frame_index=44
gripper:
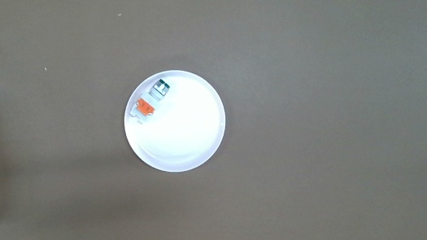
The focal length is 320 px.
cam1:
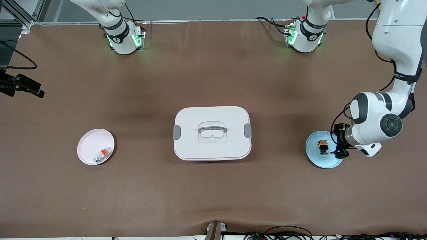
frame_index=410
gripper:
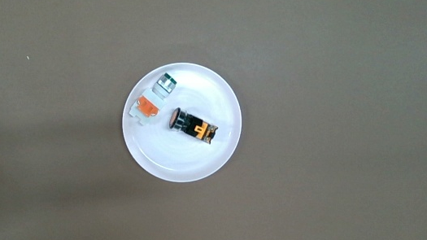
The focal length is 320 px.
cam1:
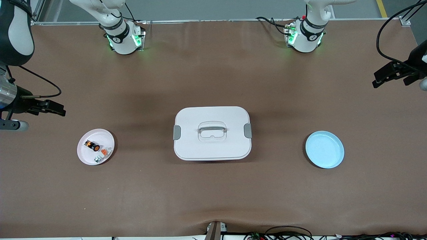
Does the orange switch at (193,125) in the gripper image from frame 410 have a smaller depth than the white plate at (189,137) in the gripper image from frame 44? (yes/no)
yes
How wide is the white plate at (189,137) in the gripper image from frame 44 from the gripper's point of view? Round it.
19 centimetres
